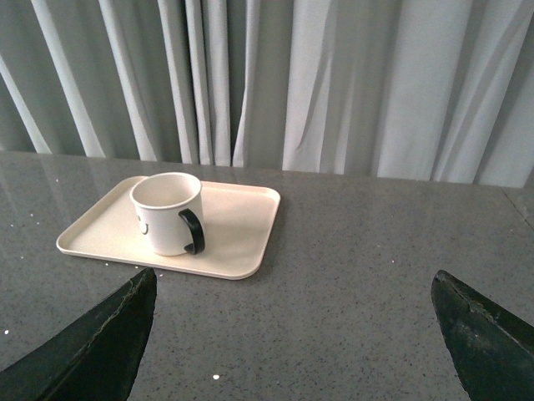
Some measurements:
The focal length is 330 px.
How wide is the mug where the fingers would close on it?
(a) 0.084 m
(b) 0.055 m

a

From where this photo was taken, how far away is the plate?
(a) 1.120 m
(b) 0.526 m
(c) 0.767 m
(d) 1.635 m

b

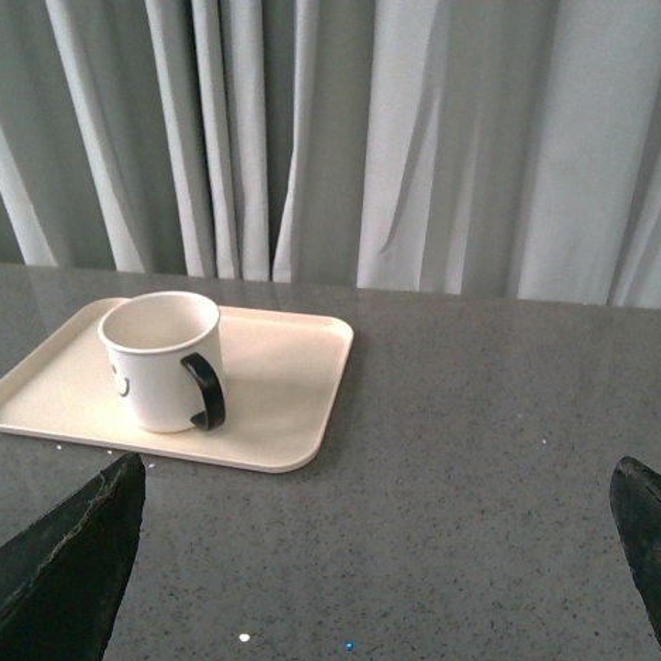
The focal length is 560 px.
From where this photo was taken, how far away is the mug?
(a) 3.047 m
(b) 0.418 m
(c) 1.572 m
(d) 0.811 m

b

